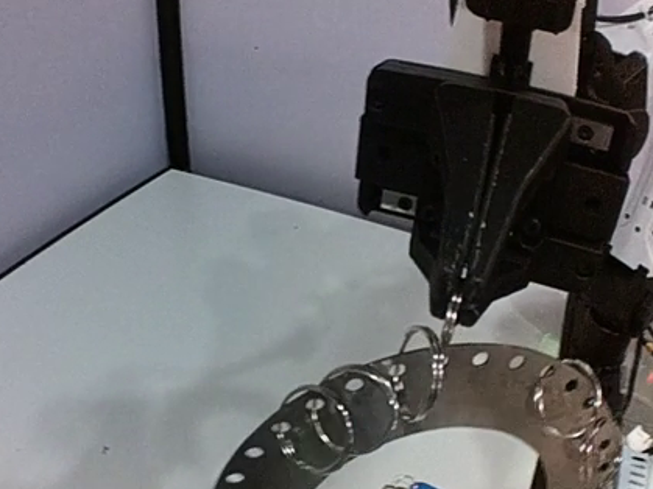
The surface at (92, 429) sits 46.1 cm from the camera.
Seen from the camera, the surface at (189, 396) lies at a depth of 50.9 cm.
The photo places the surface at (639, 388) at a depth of 52.9 cm.
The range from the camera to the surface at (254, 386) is 52.7 cm.
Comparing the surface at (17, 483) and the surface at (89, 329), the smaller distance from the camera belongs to the surface at (17, 483).
